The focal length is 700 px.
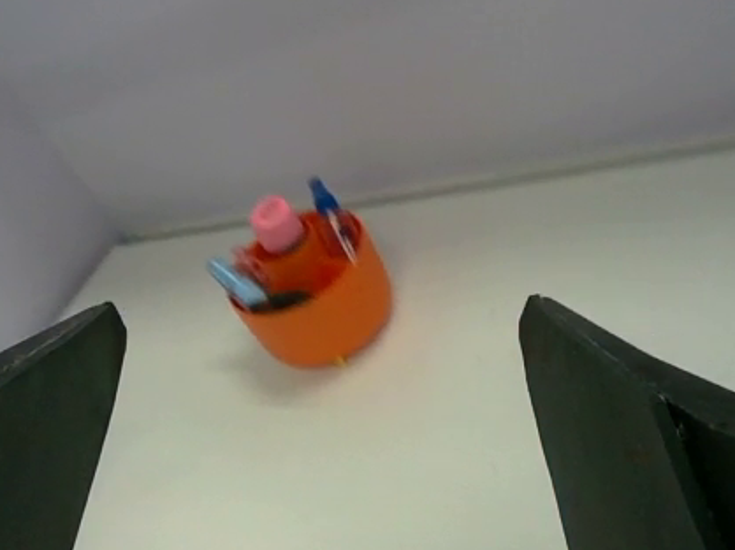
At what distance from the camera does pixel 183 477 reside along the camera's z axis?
650 millimetres

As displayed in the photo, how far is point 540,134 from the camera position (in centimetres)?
75.1

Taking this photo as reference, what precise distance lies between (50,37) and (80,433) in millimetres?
875

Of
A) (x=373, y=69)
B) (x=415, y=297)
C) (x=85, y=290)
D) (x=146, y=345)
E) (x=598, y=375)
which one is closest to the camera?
(x=598, y=375)

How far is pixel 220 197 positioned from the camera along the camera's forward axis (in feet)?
3.183

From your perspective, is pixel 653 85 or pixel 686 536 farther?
pixel 653 85

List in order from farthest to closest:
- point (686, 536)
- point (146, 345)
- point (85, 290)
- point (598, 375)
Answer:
point (85, 290) > point (146, 345) > point (598, 375) > point (686, 536)

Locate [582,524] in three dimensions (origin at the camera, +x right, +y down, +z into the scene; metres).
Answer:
(0.035, 0.041, 0.117)

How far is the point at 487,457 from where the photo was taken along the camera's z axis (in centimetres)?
53.9

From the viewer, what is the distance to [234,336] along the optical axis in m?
0.776

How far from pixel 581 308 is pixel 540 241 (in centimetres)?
10.2

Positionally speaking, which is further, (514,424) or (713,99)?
(713,99)

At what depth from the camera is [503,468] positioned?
0.528 m

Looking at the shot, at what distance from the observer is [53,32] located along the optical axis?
0.846 m

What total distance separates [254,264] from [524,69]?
0.338m

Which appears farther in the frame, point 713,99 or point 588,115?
point 588,115

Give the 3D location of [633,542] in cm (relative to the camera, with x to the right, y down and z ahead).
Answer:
(3.6, 3.6, 9.7)

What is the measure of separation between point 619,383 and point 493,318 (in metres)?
0.545

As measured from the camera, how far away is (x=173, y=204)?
1.012m

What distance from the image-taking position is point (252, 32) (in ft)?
2.504

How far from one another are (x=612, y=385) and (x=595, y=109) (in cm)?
66.8

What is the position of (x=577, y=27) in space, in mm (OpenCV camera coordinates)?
(201, -238, 656)

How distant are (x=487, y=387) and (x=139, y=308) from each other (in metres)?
0.507
